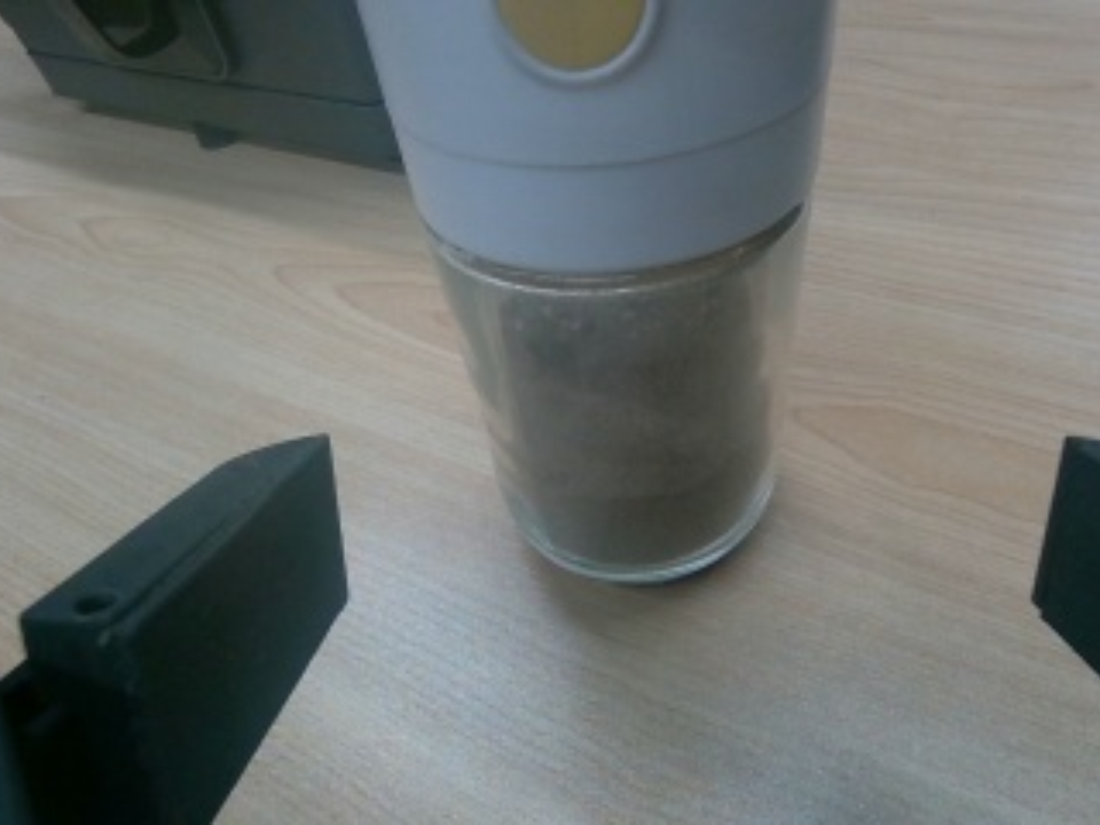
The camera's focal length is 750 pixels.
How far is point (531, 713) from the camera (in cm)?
12.6
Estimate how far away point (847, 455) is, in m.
0.159
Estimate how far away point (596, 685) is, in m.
0.128
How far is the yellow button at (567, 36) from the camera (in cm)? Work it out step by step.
Physical size ~ 1.1 cm
Edge pixels: (513, 36), (634, 36)
Size in pixels = 634 - 513 = 121 px
Distance = focal length * physical size / size in pixels = 750 * 1.1 / 121 = 6.8 cm
